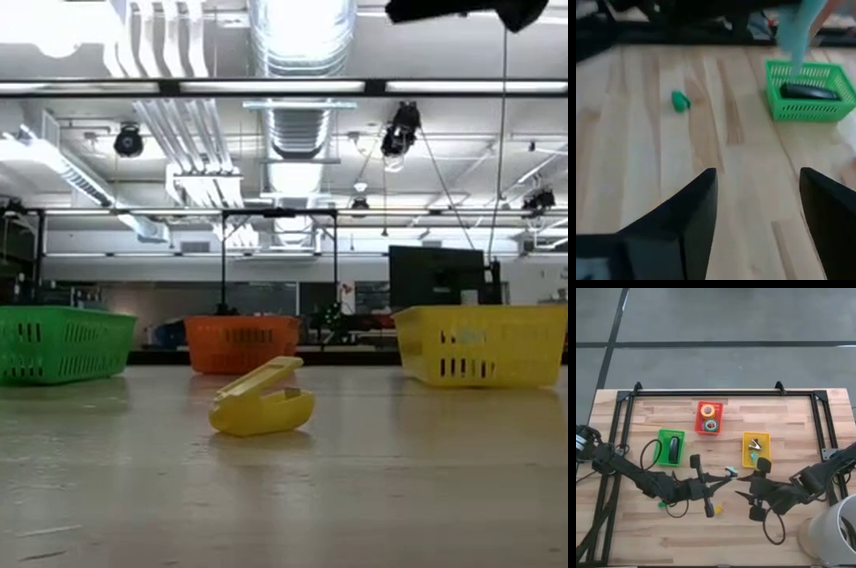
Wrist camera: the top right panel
[INFO] side shift to align with the green basket at 835,105 (inches; count right as positive): 5.6
[INFO] end effector approach offset of the green basket at 835,105 (inches): 12.0
